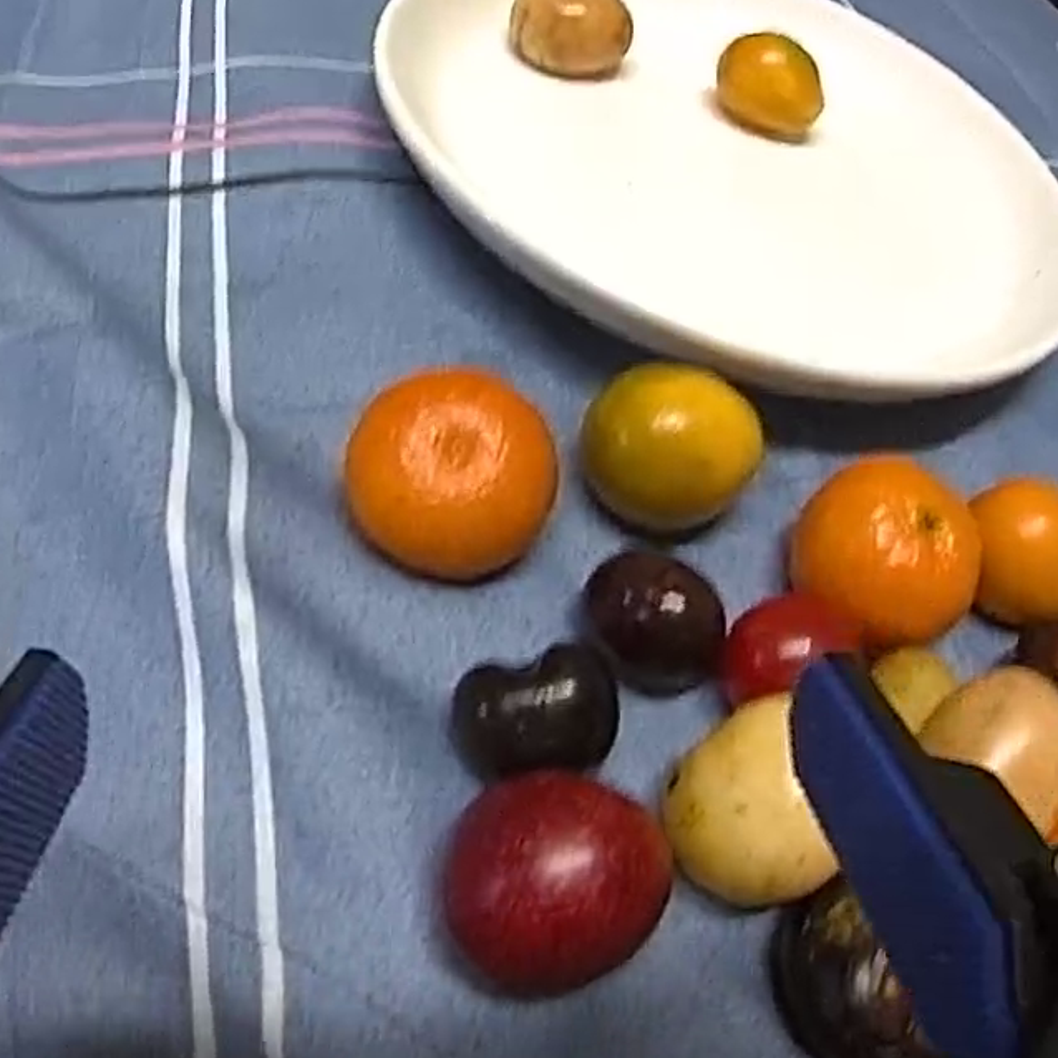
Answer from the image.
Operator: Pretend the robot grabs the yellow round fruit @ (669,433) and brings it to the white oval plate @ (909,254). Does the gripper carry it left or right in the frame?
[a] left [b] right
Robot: [b]
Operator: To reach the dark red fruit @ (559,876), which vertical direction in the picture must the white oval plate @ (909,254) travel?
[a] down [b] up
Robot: [a]
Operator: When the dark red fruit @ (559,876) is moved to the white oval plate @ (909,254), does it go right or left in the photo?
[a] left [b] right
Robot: [b]
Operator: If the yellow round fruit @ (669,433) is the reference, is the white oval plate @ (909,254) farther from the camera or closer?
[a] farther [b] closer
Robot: [a]
